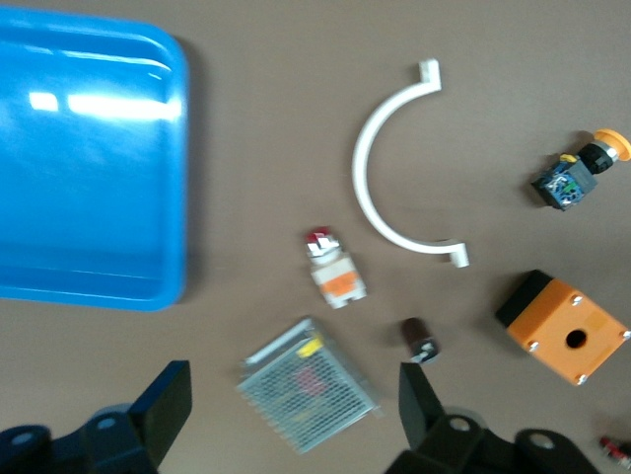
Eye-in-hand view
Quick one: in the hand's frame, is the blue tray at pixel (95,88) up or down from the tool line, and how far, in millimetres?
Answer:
187 millimetres up.
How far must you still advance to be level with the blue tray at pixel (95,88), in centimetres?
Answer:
20.5 centimetres.
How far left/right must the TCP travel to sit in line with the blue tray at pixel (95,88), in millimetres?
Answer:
198 millimetres left.
